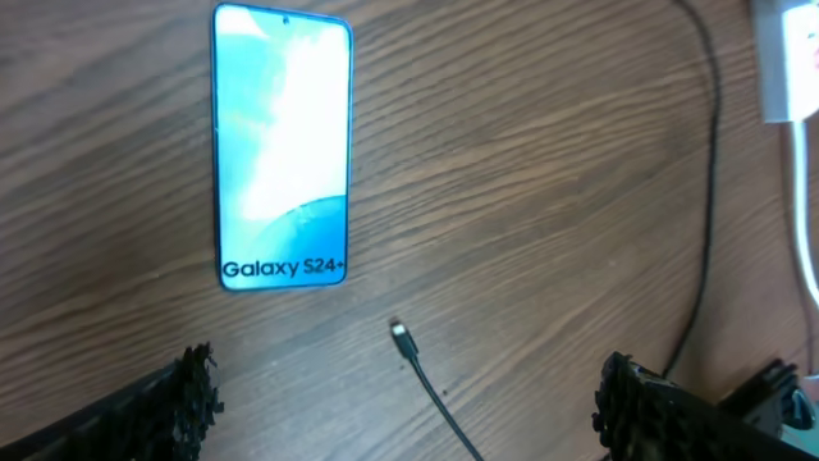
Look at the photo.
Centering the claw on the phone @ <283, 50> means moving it 0.07 meters left and 0.06 meters up.
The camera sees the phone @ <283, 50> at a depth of 0.23 meters.
